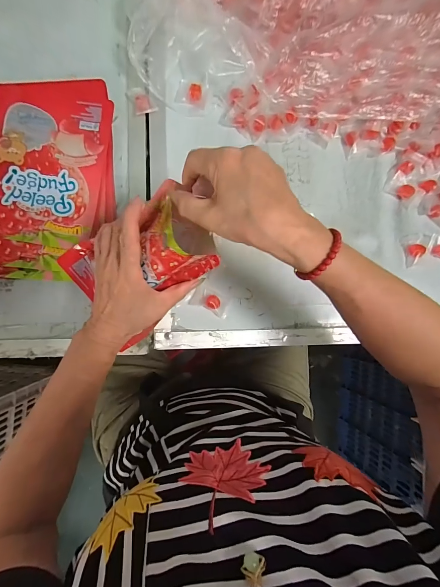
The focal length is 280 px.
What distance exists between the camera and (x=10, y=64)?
418 mm

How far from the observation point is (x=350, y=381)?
1124 millimetres

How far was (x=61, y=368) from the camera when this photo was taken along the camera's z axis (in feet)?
0.941

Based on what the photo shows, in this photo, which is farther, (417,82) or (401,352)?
(417,82)

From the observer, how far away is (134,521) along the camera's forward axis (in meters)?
0.207

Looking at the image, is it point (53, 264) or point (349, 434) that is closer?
point (53, 264)

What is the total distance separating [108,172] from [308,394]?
0.504 meters

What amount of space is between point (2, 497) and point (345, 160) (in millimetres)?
586

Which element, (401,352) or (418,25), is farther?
(418,25)

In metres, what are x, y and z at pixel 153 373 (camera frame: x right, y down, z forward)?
(-0.124, 0.150, 0.521)

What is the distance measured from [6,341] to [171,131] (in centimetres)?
38.4

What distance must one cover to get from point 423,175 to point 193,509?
1.793 feet

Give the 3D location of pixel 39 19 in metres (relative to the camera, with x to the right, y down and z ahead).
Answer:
(-0.273, -0.412, 0.434)

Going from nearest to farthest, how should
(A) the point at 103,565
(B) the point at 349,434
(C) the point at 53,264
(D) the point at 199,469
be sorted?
(A) the point at 103,565
(D) the point at 199,469
(C) the point at 53,264
(B) the point at 349,434

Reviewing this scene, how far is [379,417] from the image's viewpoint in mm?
950

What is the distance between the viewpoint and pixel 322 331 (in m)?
0.425

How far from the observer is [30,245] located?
1.219ft

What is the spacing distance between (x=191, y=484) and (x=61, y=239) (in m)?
0.333

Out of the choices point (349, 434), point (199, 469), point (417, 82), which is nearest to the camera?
point (199, 469)

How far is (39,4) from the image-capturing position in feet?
1.427

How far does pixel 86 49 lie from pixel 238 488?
0.610m

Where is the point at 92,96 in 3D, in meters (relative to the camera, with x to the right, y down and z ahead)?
(-0.181, -0.277, 0.406)

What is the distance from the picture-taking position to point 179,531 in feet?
0.645
